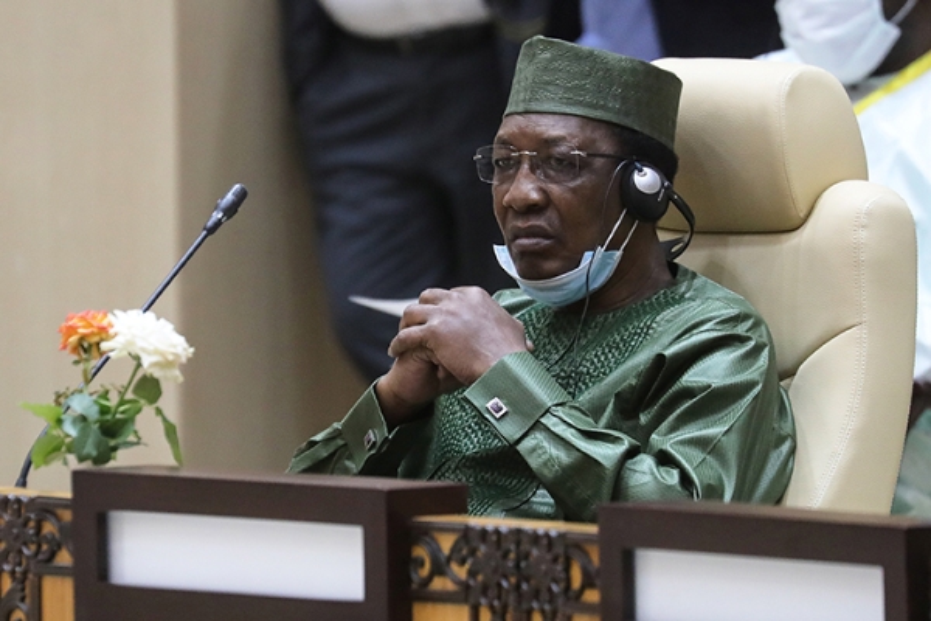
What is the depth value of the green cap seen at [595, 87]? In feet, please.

8.4 ft.

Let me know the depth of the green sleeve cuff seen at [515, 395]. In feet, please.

7.7 ft.

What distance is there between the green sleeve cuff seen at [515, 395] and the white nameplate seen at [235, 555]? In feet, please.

1.5 ft.

